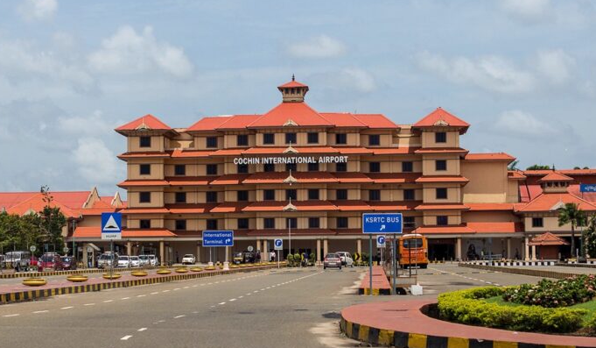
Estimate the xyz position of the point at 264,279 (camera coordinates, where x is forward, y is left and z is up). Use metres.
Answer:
(49.93, 1.80, -5.69)

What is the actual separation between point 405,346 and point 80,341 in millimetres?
5189

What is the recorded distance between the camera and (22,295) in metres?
29.0

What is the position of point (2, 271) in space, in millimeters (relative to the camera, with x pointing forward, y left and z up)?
(72739, 23374, -7677)

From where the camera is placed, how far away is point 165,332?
16369mm

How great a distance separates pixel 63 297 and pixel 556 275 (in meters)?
26.3

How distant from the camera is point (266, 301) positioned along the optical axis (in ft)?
89.5

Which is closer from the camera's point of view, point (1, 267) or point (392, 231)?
point (392, 231)

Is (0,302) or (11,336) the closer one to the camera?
(11,336)

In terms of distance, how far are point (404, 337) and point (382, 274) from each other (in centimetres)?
3403

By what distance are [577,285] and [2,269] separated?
67.0 meters

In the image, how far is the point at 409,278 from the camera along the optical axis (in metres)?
32.6

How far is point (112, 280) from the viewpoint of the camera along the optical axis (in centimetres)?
4151

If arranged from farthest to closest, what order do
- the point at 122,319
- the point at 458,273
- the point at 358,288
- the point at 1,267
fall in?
the point at 1,267 → the point at 458,273 → the point at 358,288 → the point at 122,319

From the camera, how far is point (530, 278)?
46.8 meters

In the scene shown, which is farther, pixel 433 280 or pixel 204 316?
pixel 433 280

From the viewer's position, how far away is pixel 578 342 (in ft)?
40.0

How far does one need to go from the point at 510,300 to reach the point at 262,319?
17.4ft

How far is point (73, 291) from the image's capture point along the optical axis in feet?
112

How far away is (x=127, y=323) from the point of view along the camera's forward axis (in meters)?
18.3

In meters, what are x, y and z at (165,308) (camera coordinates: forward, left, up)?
(23.79, 3.41, -3.46)

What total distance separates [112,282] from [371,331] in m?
26.2

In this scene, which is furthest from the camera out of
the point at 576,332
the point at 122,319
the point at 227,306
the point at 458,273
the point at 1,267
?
the point at 1,267
